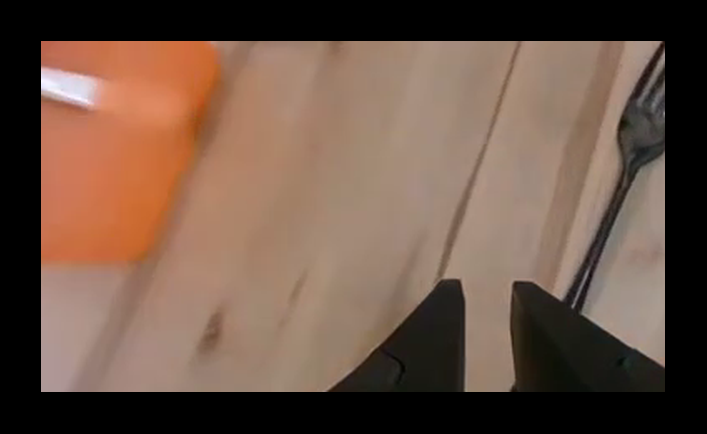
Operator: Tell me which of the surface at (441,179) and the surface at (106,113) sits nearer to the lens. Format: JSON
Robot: {"estimate": "surface at (441,179)"}
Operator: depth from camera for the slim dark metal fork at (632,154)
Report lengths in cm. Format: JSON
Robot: {"estimate_cm": 20.9}
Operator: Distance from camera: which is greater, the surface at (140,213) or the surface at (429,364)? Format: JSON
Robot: {"estimate": "surface at (140,213)"}
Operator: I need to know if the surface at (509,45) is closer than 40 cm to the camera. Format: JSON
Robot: {"estimate": true}
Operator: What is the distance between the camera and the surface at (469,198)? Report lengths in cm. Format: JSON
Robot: {"estimate_cm": 22.3}
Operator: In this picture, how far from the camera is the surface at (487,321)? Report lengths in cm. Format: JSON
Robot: {"estimate_cm": 20.9}
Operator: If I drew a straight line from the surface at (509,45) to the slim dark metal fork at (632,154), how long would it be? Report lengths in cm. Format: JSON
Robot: {"estimate_cm": 7.4}
